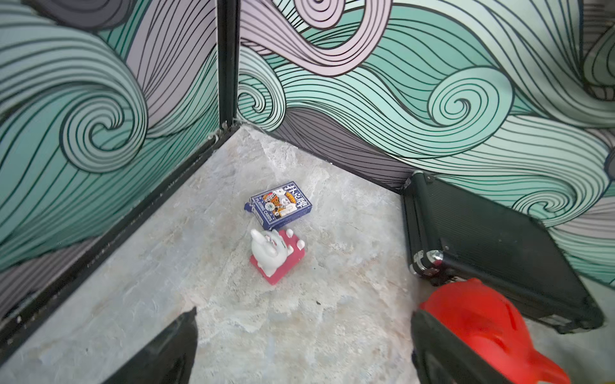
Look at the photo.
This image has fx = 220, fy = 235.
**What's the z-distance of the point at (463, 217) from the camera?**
38.7 centimeters

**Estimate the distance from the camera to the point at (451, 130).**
42.0 centimeters

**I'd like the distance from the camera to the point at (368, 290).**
32.0 centimeters

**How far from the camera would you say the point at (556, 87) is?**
33.6 centimeters

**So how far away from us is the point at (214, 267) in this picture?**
29.1 centimeters

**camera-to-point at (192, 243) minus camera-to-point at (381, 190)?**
-17.1 centimeters

